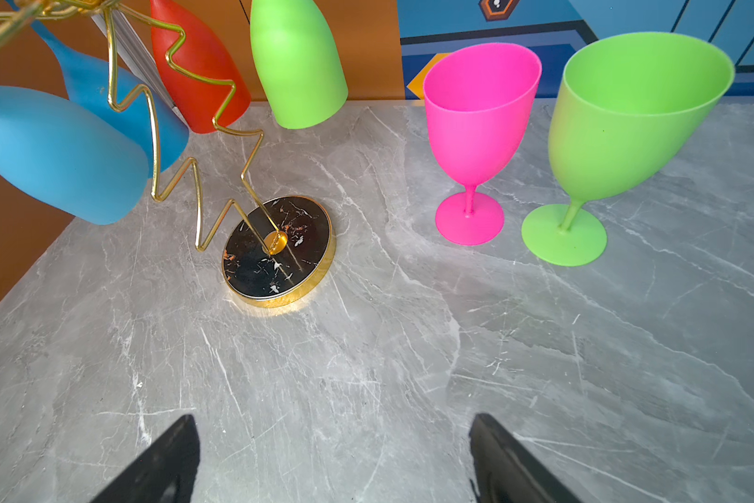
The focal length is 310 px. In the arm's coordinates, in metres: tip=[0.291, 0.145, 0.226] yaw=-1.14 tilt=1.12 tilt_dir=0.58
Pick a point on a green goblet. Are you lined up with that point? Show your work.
Green goblet: pixel (643, 83)
Where the gripper would land if lowered straight down: (403, 470)
Offset right in the picture: about 0.218 m
Offset up in the picture: about 0.213 m
Picture right, in the arm's axes = (cos(yaw), sin(yaw)) = (cos(-1.14), sin(-1.14)) = (0.418, -0.909)
Picture up, in the arm's axes = (-sin(yaw), cos(yaw)) = (0.909, 0.418)
Move = offset right * picture right + offset up * picture up = 0.218 * (0.418, -0.909) + 0.213 * (0.909, 0.418) = (0.285, -0.109) m
New position = tip + move = (0.291, 0.145) + (0.285, -0.109) = (0.576, 0.036) m
Length of the move = sqrt(0.285^2 + (-0.109)^2) = 0.305 m
Lined up (within 0.02 m)? 0.305 >= 0.02, so no
